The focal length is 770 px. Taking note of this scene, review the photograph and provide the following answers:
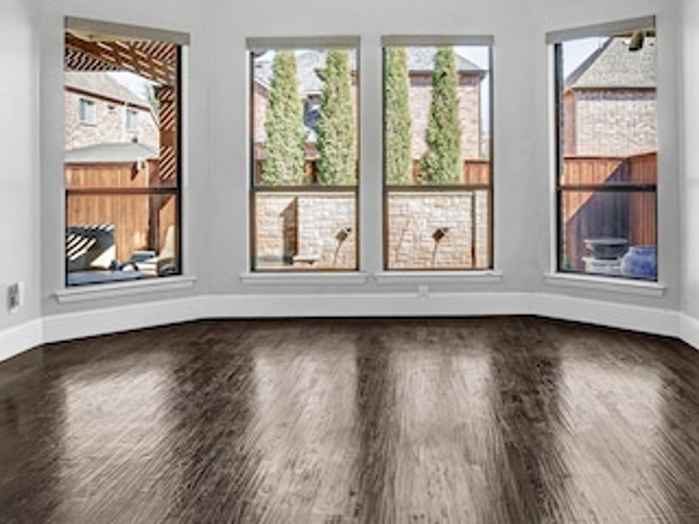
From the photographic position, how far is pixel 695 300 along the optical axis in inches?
194

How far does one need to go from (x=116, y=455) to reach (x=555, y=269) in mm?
3792

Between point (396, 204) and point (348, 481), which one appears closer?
point (348, 481)

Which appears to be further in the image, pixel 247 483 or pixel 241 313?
pixel 241 313

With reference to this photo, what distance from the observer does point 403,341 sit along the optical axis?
211 inches

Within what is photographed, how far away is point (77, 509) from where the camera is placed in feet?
8.99

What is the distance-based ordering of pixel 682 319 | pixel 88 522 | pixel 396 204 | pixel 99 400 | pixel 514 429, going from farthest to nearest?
pixel 396 204
pixel 682 319
pixel 99 400
pixel 514 429
pixel 88 522

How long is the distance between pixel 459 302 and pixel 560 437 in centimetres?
297

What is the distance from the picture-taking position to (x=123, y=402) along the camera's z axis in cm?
405

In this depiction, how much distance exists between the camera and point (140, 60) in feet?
19.7

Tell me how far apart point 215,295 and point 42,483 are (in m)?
3.44

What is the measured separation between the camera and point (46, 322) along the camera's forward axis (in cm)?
563

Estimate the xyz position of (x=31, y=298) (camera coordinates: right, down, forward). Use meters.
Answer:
(-2.11, 0.22, 5.51)

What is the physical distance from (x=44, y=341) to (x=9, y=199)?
1039mm

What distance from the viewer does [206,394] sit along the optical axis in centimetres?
417

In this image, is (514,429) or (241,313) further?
(241,313)

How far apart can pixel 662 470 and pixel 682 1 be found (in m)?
3.48

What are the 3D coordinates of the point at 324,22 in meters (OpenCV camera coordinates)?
(-0.20, -1.94, 6.16)

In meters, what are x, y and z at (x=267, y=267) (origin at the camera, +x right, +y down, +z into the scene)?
(-0.65, 0.03, 6.43)

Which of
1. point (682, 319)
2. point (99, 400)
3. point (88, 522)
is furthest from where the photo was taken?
point (682, 319)

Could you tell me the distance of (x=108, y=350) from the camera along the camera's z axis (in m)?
5.35

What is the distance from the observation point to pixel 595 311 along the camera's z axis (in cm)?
573

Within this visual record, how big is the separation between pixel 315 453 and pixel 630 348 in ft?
8.63
